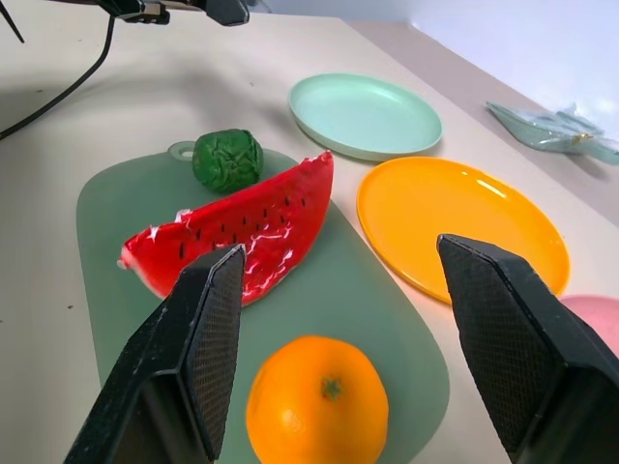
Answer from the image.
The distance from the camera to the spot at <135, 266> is 7.6 inches.
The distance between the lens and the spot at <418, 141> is 18.5 inches.
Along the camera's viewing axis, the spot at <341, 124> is 18.8 inches out.
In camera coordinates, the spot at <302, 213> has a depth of 10.6 inches.
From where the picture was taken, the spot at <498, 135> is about 21.3 inches away.
